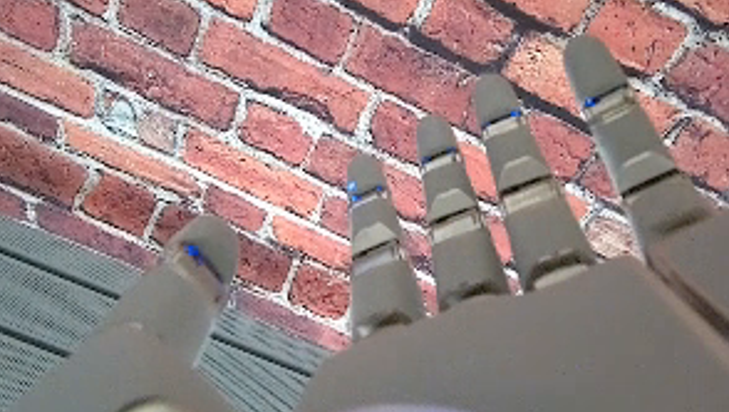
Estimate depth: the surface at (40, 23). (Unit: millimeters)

609 mm

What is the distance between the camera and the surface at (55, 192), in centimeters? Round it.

74 cm

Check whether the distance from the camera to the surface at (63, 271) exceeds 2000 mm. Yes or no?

No

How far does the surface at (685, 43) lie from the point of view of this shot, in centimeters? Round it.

52 cm

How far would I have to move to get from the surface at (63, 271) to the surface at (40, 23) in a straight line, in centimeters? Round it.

113 cm

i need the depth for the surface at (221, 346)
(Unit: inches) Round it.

57 in

